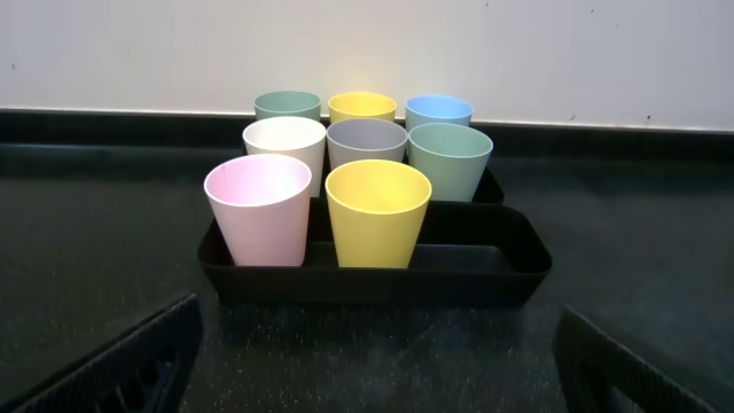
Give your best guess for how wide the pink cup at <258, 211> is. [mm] roughly 67 mm
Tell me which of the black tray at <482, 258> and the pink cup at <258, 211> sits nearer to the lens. the pink cup
